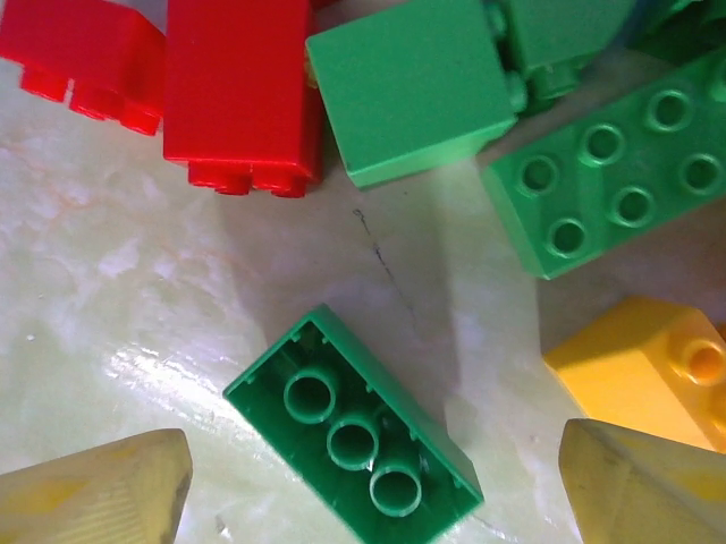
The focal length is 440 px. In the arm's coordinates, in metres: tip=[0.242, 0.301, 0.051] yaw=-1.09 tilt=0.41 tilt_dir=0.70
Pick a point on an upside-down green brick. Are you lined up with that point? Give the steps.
Upside-down green brick: at (355, 438)
Spot straight below the gripper: (381, 414)
Offset right in the picture ≈ -0.007 m
Offset up in the picture ≈ -0.007 m
Picture right, in the arm's axes = (cos(yaw), sin(yaw)) = (cos(-1.09), sin(-1.09)) = (0.462, -0.887)
Picture up, in the arm's axes = (-sin(yaw), cos(yaw)) = (0.887, 0.462)
Move = offset right × picture right + offset up × picture up = -0.007 × (0.462, -0.887) + (-0.007) × (0.887, 0.462) = (-0.009, 0.003) m
Target = tip + move = (0.242, 0.301) + (-0.009, 0.003) = (0.233, 0.304) m
Distance to move = √((-0.009)² + 0.003²) = 0.009 m
Lined up (within 0.02 m)? 0.009 < 0.02, so yes
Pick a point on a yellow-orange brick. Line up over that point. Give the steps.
Yellow-orange brick: at (641, 367)
Spot straight below the gripper: (381, 414)
Offset right in the picture ≈ 0.060 m
Offset up in the picture ≈ 0.014 m
Picture right, in the arm's axes = (cos(yaw), sin(yaw)) = (cos(-1.09), sin(-1.09)) = (0.462, -0.887)
Picture up, in the arm's axes = (-sin(yaw), cos(yaw)) = (0.887, 0.462)
Move = offset right × picture right + offset up × picture up = 0.060 × (0.462, -0.887) + 0.014 × (0.887, 0.462) = (0.040, -0.047) m
Target = tip + move = (0.242, 0.301) + (0.040, -0.047) = (0.282, 0.254) m
Distance to move = √(0.040² + (-0.047)²) = 0.062 m
Lined up before moving (within 0.02 m)? 0.062 ≥ 0.02, so no
